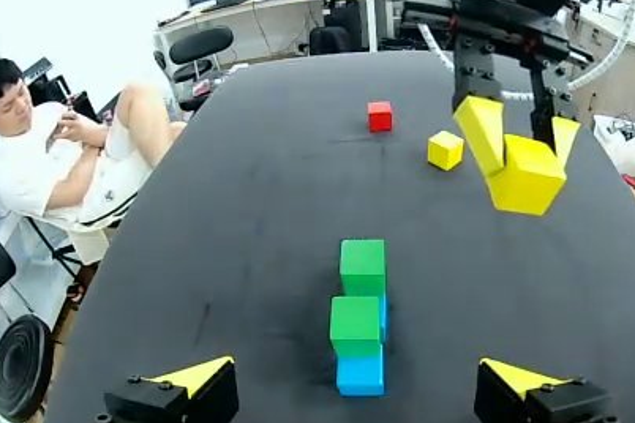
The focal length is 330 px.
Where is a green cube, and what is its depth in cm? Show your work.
Position in the image: (362, 258)
Edge pixels: (340, 268), (384, 268)
Apparent size = 384 - 340 = 44 px
Physical size: about 3.0 cm
Depth = focal length * physical size / apparent size = 330 * 3.0 / 44 = 22.5 cm
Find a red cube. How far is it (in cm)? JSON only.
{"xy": [379, 112], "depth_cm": 41.3}
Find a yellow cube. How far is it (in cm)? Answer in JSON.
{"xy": [526, 187], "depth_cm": 14.9}
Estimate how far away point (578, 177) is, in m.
0.352
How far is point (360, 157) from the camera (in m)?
0.400
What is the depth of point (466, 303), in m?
0.265
